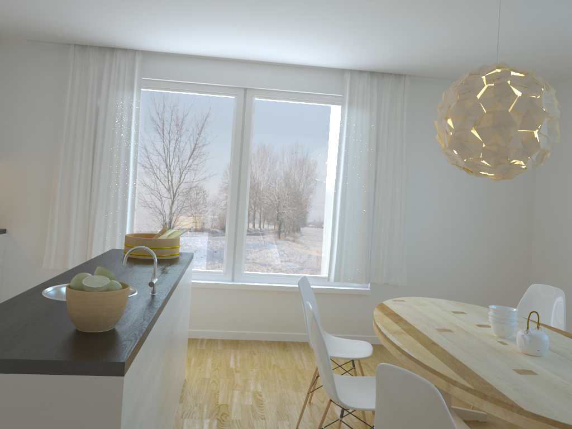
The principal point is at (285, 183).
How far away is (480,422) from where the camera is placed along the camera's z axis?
331cm

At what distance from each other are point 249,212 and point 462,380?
124 inches

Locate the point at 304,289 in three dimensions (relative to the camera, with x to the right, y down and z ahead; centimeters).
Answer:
(12, 71, 330)

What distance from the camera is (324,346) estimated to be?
2.31 meters

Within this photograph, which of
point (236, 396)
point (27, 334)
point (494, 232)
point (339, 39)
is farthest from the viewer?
point (494, 232)

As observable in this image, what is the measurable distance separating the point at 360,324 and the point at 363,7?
10.1ft

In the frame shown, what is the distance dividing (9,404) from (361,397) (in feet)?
5.52

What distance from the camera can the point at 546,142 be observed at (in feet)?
8.11

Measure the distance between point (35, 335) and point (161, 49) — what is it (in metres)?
3.50

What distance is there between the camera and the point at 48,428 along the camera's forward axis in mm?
1350

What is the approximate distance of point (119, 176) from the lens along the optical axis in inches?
181

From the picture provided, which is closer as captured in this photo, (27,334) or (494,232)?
(27,334)

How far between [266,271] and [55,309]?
3152 millimetres

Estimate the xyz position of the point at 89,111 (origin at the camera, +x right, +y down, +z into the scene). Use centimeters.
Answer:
(-184, -67, 463)

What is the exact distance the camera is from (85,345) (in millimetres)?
1491

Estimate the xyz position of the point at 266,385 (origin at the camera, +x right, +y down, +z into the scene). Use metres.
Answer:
(-0.15, 1.52, 3.70)

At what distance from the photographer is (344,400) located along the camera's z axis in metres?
2.41

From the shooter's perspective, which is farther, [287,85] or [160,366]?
[287,85]

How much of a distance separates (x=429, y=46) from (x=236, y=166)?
2094 millimetres

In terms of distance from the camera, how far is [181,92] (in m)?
4.86

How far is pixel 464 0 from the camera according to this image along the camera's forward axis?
3043mm

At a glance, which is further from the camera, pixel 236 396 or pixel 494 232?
pixel 494 232

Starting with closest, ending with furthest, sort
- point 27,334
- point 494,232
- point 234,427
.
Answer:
point 27,334 < point 234,427 < point 494,232
